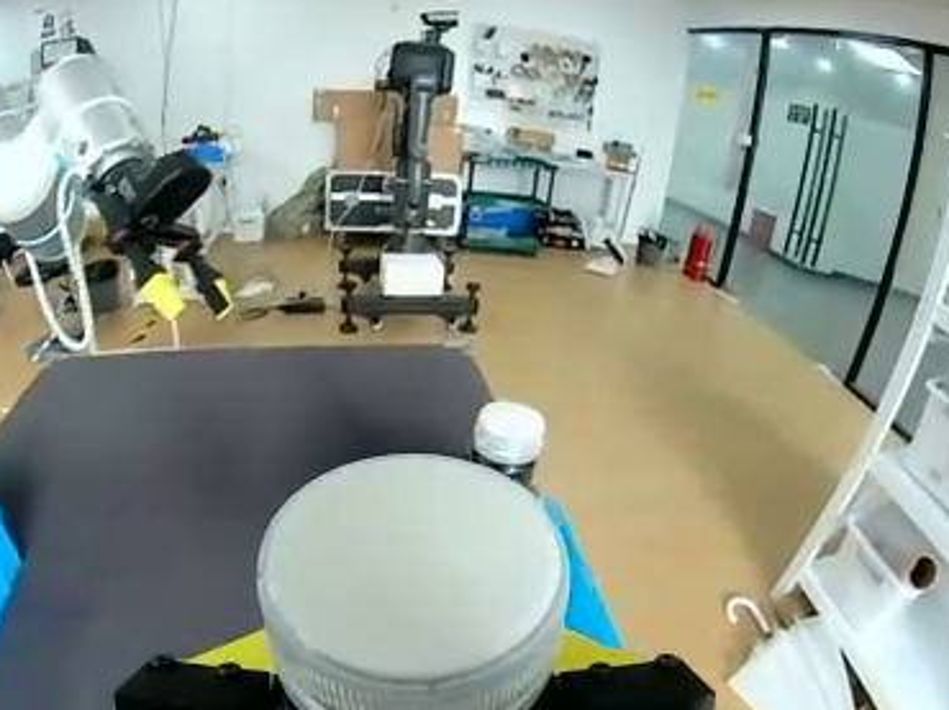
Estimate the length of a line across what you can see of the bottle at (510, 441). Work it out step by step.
Actual size ≈ 4.0 cm
Edge pixels: (476, 433), (543, 450)
Size in the image = sqrt((543 - 476)^2 + (450 - 433)^2) = 69 px
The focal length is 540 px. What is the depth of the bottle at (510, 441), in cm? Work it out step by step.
Depth = focal length * actual size / size in the image = 540 * 4.0 / 69 = 31.3 cm
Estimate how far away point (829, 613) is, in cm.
112.3
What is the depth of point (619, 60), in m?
3.646
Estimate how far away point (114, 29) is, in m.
2.773
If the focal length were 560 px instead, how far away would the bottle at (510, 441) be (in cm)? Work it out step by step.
Depth = focal length * actual size / size in the image = 560 * 4.0 / 69 = 32.5 cm
